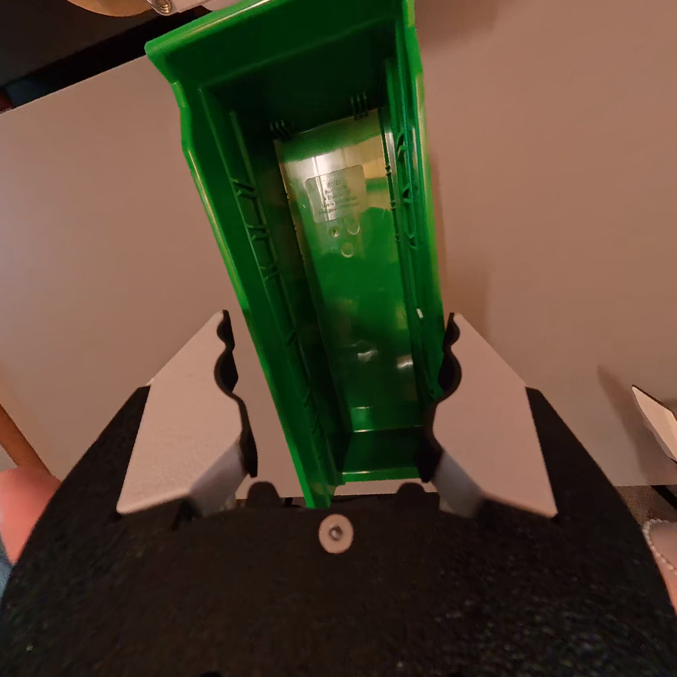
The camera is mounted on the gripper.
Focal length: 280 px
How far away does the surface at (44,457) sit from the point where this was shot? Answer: About 516 millimeters.
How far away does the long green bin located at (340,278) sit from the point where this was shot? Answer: About 228 millimeters.
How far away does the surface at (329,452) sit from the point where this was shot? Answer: About 238 millimeters.
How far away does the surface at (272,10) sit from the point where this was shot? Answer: About 111 millimeters.
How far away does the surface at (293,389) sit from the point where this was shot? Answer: About 191 millimeters.
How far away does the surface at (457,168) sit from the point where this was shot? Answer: About 271 millimeters.
